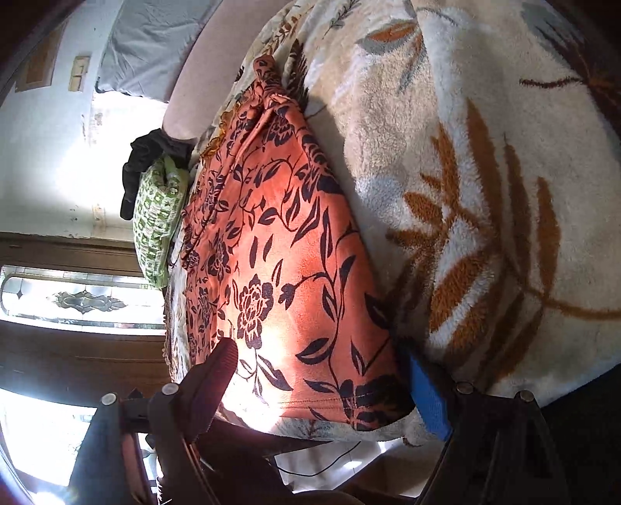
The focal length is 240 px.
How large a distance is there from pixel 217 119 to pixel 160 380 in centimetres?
127.4

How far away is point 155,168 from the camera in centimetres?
63.7

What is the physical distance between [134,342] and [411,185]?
1.456 metres

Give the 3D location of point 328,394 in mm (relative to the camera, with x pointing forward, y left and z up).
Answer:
(144, -9, -79)

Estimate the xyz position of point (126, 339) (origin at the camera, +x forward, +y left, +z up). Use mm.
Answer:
(988, 1049, -367)

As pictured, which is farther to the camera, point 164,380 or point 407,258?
point 164,380

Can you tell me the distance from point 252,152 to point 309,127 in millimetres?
112

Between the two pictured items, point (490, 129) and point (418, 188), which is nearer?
point (490, 129)

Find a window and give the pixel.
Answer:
(81,299)

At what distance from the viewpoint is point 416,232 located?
0.109 m

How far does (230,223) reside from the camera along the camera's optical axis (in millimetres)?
296

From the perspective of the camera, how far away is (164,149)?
60.9 centimetres

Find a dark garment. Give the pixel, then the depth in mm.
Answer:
(147,163), 642 mm

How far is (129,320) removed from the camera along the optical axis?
1051 mm

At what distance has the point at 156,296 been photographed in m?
1.229

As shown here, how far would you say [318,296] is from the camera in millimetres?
154

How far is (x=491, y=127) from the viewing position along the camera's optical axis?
6.4cm

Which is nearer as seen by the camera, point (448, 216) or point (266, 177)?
point (448, 216)

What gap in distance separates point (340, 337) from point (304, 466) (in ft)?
3.595
